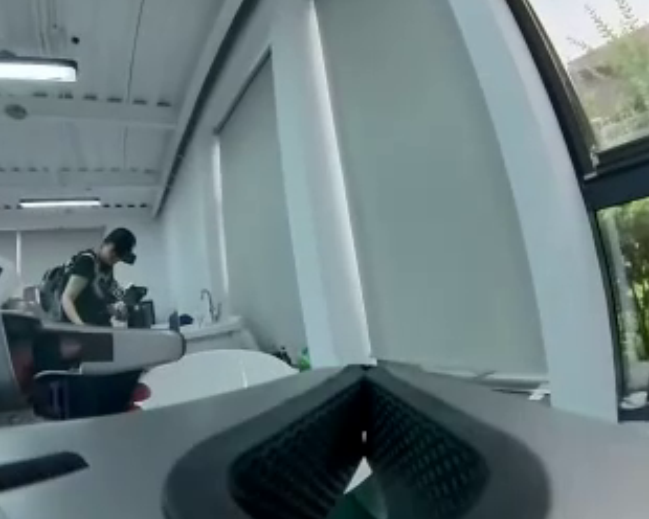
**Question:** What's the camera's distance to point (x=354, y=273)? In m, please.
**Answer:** 1.252 m

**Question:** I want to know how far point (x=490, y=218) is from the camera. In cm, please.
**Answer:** 75.9 cm

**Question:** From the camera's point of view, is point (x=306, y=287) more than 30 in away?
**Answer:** yes

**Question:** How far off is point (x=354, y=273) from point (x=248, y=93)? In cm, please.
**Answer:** 163.4 cm

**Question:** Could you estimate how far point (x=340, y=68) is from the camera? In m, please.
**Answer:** 1.225 m

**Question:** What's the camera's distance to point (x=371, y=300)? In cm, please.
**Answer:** 120.0 cm

